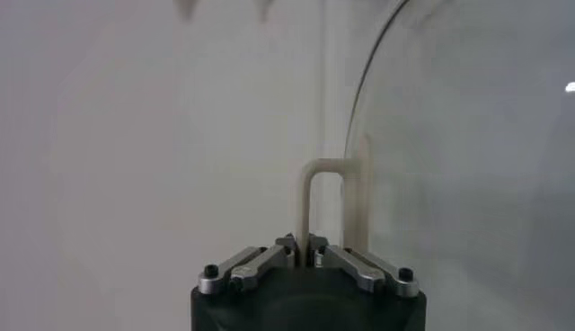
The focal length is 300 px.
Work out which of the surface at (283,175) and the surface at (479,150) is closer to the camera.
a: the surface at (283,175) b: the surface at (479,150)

b

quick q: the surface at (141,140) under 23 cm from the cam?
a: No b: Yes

a

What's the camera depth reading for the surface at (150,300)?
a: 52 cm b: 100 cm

a

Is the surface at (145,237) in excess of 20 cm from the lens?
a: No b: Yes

b

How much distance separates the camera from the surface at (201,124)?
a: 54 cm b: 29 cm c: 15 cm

a

